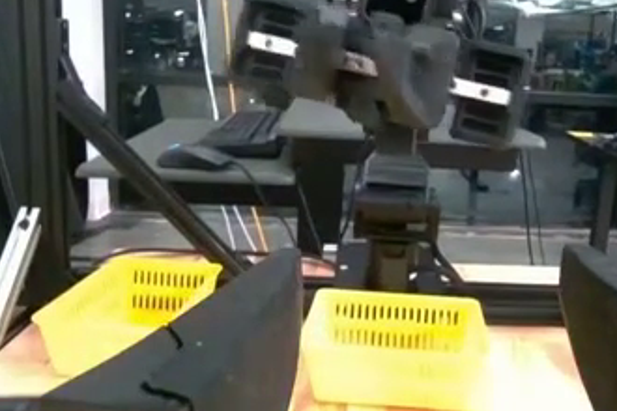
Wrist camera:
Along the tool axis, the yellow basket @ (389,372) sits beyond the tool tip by 301 mm.
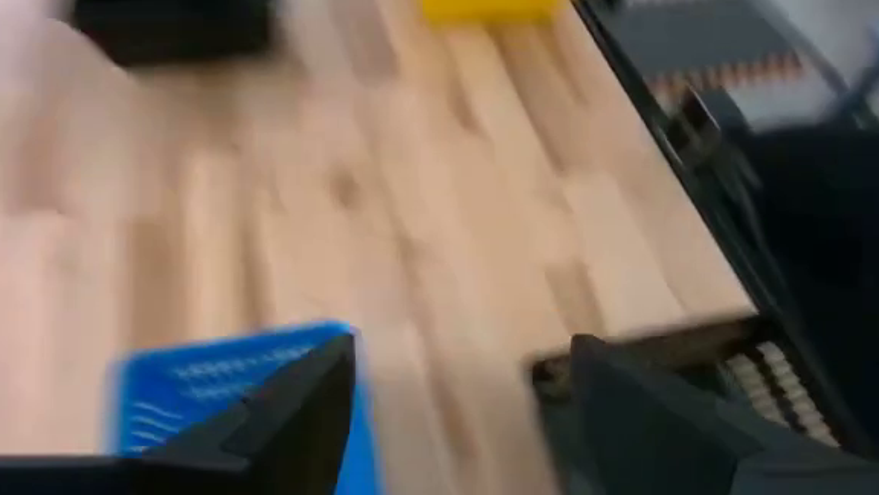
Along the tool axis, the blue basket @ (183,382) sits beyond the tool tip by 101 mm.
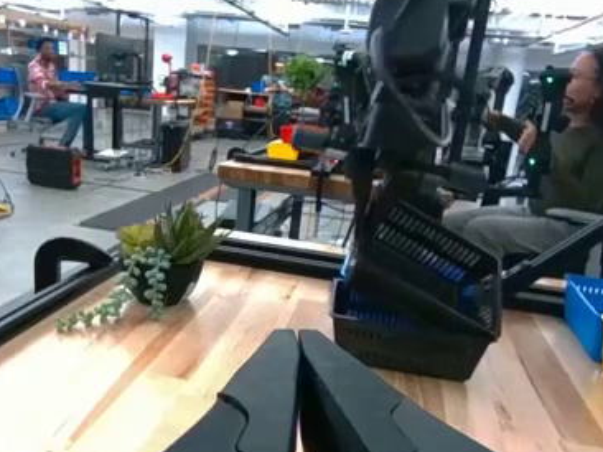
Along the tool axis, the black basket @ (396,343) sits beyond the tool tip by 344 mm.
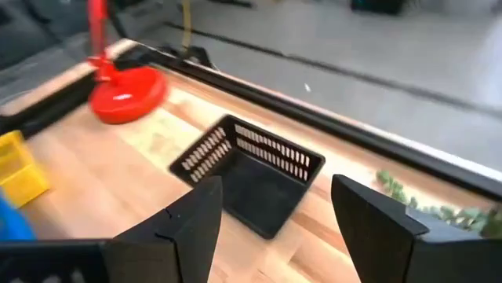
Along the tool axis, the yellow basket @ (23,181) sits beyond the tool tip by 214 mm.
